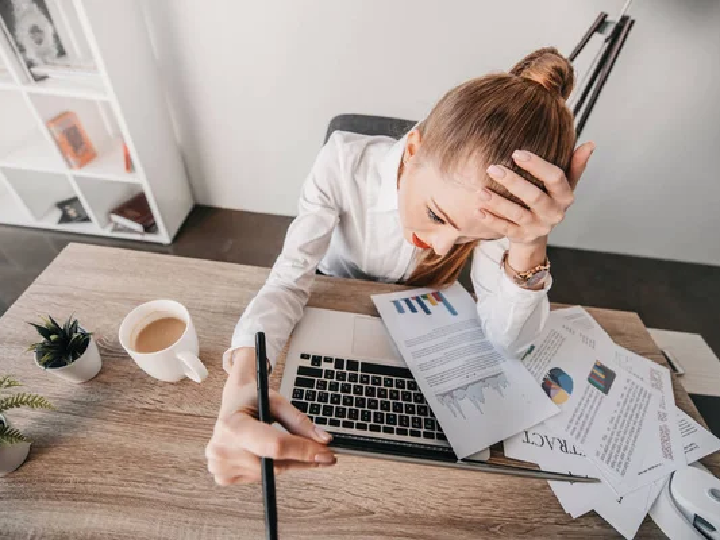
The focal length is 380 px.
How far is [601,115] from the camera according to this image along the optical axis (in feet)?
5.53

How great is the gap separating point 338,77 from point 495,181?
4.22ft

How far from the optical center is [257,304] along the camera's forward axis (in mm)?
690

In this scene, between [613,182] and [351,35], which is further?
[613,182]

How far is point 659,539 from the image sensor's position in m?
0.54

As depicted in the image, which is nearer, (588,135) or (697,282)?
(588,135)

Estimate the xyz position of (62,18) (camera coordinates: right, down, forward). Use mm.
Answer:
(-1200, -1016, 1501)

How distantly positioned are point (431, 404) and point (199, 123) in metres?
1.82

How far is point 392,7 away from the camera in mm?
1439

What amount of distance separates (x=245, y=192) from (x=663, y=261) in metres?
2.46

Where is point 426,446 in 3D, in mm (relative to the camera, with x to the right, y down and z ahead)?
(105, 281, 600)

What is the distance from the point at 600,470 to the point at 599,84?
972 mm

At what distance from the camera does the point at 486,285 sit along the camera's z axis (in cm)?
90

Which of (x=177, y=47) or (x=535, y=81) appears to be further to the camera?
(x=177, y=47)

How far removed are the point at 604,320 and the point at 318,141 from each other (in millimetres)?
1481

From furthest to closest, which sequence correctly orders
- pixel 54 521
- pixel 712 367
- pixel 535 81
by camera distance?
1. pixel 712 367
2. pixel 535 81
3. pixel 54 521

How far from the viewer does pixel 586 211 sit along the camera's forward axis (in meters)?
2.03

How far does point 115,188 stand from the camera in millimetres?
1952

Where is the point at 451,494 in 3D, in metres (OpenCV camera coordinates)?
(0.14, 0.34, 0.56)

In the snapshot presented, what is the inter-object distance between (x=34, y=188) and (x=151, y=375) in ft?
6.33

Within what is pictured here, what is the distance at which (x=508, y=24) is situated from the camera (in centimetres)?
146

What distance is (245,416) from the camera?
0.49m

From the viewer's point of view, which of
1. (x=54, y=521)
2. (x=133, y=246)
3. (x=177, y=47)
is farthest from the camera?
(x=133, y=246)
